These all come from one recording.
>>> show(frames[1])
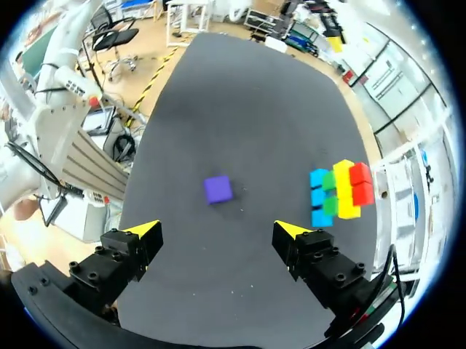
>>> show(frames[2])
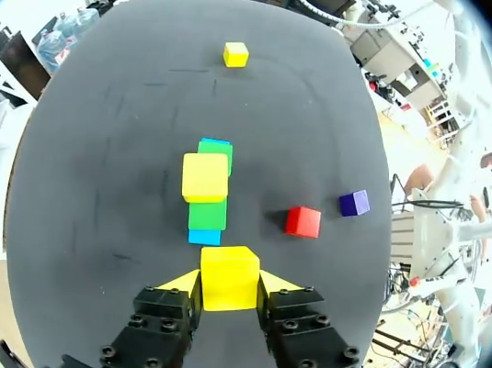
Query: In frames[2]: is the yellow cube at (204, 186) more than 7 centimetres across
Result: No
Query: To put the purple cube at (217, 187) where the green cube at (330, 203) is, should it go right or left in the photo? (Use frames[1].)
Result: Right
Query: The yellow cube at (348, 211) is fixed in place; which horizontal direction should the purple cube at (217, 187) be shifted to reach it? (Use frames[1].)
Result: Right
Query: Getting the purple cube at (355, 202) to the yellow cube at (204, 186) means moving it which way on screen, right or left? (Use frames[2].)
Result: Left
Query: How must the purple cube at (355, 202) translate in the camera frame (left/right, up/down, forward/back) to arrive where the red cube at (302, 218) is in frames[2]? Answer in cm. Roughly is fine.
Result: Left by 8 centimetres, then down by 2 centimetres, then back by 2 centimetres
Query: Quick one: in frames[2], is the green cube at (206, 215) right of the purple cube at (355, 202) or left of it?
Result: Left
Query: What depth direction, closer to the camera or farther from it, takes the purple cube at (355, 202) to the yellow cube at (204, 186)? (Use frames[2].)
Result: Closer
